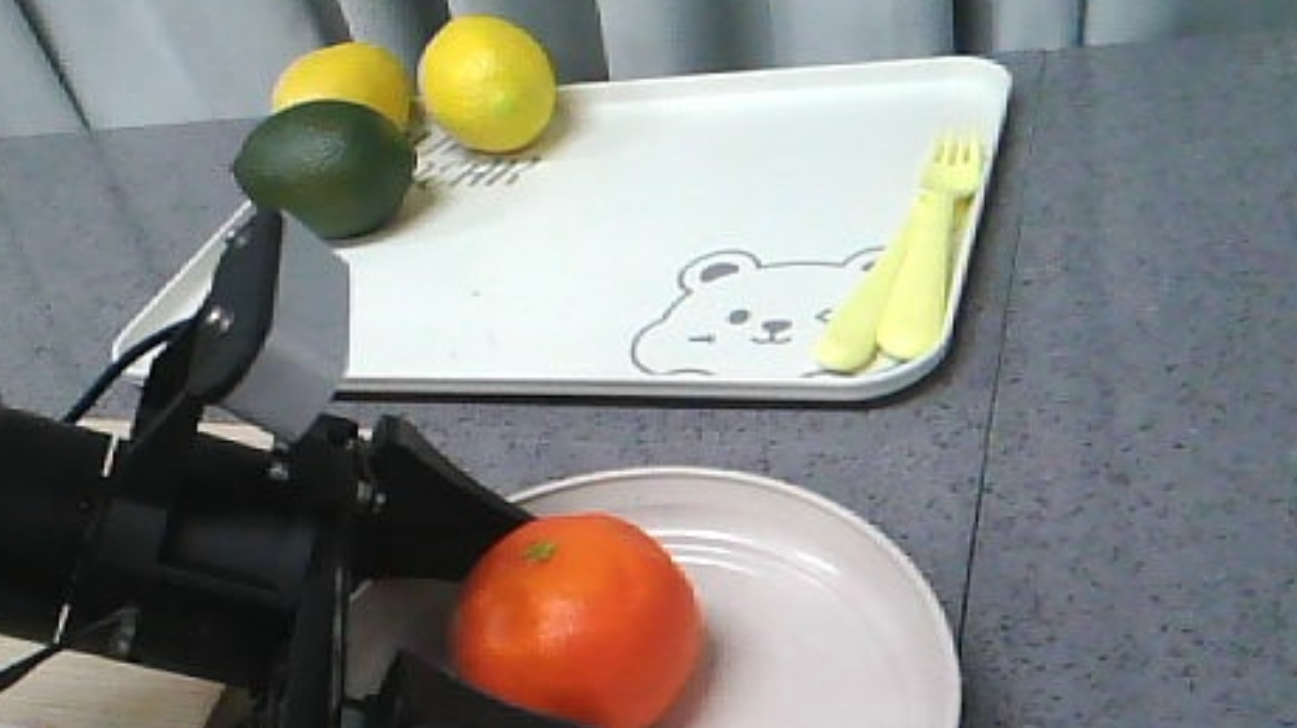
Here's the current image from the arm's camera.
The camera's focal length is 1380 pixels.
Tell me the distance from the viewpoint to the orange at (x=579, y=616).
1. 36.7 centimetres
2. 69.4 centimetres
1.

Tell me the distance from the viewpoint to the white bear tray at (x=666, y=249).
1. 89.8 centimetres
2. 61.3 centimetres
2.

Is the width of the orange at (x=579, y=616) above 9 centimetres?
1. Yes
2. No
2.

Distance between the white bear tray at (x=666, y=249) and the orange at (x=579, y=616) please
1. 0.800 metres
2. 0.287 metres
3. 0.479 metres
2.

